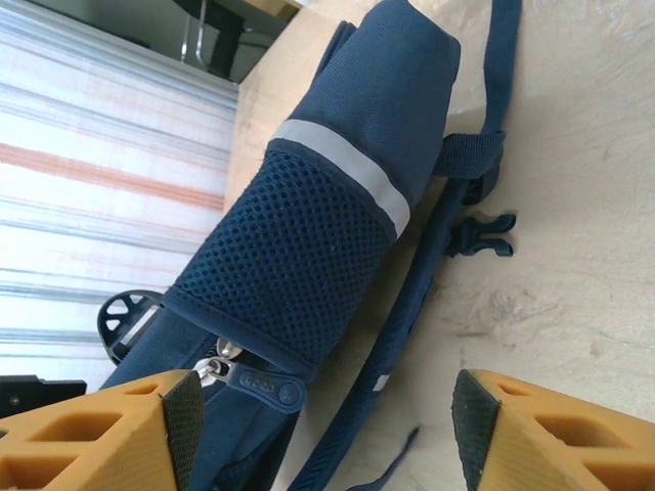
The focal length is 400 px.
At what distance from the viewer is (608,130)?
0.222m

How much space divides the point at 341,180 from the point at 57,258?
2.281 ft

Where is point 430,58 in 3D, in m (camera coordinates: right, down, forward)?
(0.053, -0.092, 0.201)

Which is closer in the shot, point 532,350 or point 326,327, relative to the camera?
point 326,327

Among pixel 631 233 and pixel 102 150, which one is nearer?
pixel 631 233

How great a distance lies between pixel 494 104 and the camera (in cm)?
28.7

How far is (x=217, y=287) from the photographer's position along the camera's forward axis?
0.170 meters

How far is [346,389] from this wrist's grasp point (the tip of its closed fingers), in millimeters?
301

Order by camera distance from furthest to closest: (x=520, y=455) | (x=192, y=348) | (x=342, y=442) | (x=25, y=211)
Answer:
(x=25, y=211)
(x=342, y=442)
(x=192, y=348)
(x=520, y=455)

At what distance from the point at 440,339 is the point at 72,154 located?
0.726m

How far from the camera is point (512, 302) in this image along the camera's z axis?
25.2cm

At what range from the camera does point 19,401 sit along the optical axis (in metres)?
0.230

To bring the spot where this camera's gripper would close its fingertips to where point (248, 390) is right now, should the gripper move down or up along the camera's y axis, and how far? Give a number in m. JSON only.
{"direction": "down", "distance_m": 0.035}

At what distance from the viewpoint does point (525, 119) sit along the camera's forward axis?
0.875ft

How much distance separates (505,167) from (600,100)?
6.4cm

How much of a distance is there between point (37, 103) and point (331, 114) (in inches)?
29.25

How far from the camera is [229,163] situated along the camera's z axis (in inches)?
32.51

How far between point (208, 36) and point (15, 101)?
7.701 feet

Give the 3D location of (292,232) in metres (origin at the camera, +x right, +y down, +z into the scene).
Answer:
(-0.015, -0.005, 0.178)

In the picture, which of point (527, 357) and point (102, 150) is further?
point (102, 150)

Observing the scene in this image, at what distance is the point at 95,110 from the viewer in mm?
749

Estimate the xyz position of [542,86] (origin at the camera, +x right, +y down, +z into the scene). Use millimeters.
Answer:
(141, -102, 259)

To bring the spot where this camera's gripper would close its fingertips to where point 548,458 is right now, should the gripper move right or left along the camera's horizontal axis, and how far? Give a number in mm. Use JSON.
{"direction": "right", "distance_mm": 31}

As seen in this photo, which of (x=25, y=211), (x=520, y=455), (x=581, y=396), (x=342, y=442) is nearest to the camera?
(x=520, y=455)

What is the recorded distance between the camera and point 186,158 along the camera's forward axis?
83.2 cm

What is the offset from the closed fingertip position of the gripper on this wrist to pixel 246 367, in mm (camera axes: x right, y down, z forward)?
(-37, 24, 92)

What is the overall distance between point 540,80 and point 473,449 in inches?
10.11
